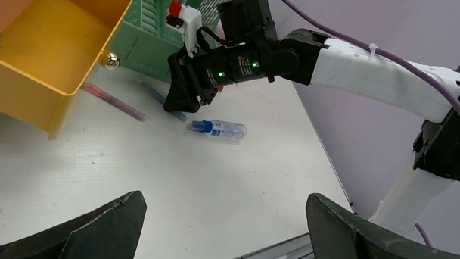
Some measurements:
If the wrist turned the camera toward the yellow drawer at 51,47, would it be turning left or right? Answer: left
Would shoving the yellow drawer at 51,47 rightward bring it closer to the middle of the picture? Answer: yes
